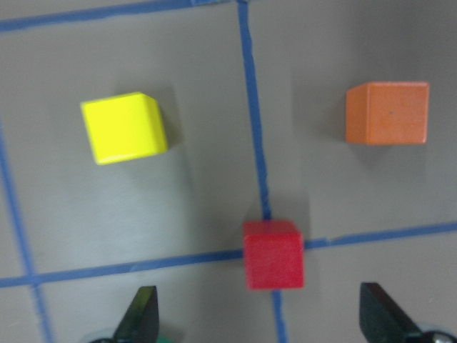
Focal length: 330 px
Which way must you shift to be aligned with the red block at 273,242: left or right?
Right, as far as I can tell.
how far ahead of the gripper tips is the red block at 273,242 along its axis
Close to 13.1cm.
